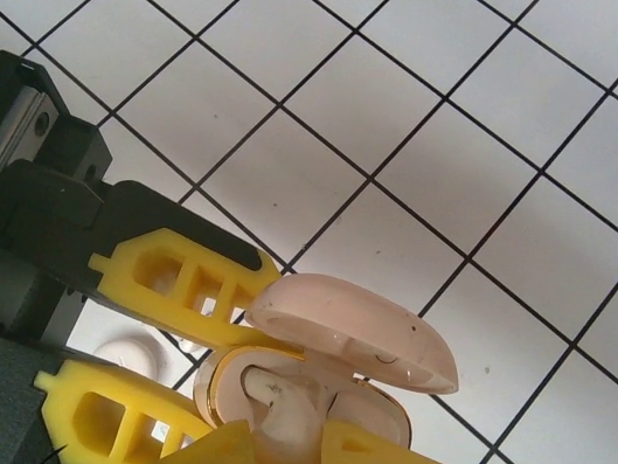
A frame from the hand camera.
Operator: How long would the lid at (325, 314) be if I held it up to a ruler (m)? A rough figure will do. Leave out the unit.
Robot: 0.05
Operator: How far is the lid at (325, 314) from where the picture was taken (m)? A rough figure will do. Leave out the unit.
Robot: 0.09
